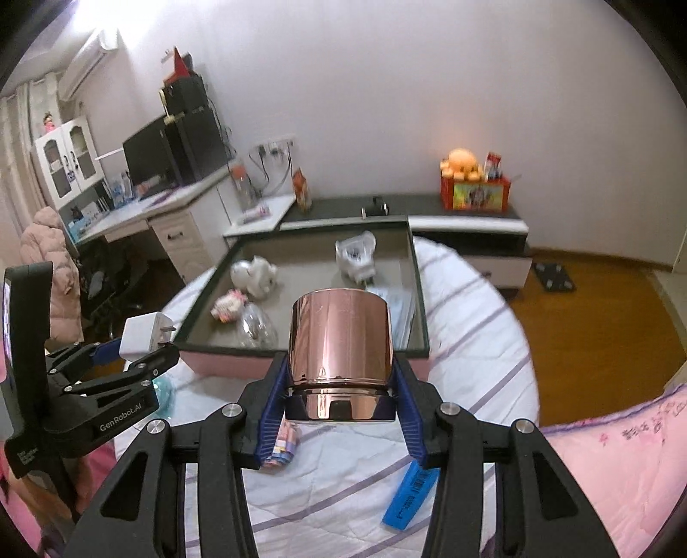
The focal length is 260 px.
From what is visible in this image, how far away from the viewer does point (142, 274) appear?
206.2 centimetres

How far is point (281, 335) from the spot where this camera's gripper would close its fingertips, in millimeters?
205

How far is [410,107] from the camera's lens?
39.85 inches

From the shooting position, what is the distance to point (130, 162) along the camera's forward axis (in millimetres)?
1206

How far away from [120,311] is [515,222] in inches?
104.28

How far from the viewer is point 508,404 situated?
0.20 m

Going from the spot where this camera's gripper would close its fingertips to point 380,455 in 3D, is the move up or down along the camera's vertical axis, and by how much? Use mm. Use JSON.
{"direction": "down", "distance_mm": 104}

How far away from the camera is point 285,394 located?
99mm

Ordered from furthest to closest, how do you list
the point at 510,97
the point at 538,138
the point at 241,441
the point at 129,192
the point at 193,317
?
the point at 129,192
the point at 538,138
the point at 510,97
the point at 193,317
the point at 241,441

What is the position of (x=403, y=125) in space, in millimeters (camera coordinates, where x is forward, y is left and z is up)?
(1084, -319, 832)

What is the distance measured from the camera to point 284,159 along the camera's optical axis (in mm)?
1301

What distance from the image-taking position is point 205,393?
27.2 cm

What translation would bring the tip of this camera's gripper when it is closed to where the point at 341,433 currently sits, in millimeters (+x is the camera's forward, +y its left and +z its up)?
(92, -2, -93)

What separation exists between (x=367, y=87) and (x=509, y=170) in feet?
2.81

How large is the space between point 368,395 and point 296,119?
1425mm

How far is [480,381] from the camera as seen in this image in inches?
9.04

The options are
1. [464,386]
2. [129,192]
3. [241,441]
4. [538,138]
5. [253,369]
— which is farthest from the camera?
[129,192]

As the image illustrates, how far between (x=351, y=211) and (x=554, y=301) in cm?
121.2

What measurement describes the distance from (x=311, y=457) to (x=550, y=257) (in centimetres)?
186.3

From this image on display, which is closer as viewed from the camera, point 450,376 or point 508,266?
point 450,376

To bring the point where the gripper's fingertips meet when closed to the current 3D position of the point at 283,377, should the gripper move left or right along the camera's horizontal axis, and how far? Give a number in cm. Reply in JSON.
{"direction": "left", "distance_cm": 2.2}

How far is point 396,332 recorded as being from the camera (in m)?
0.26

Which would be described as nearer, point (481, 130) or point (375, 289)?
point (375, 289)

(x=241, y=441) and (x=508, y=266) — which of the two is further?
(x=508, y=266)

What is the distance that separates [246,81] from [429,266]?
4.566ft

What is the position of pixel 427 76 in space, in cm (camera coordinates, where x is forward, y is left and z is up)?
(87.7, -42.1, 102.7)

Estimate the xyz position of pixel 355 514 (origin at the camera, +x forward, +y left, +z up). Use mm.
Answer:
(160, -14, -180)
